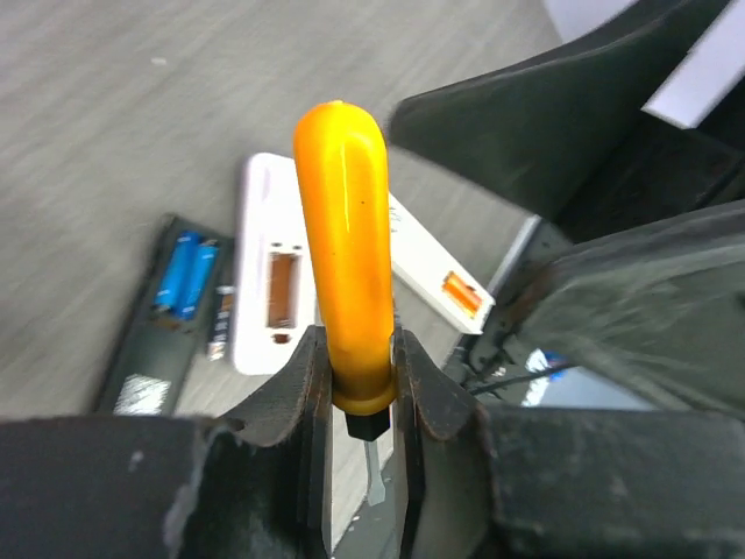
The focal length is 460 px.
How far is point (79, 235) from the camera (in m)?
0.23
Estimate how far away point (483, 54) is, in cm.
41.5
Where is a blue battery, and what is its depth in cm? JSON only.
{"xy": [175, 278], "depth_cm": 24.4}
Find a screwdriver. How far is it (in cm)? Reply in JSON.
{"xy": [340, 144], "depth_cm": 7.4}
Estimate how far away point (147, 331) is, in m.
0.23
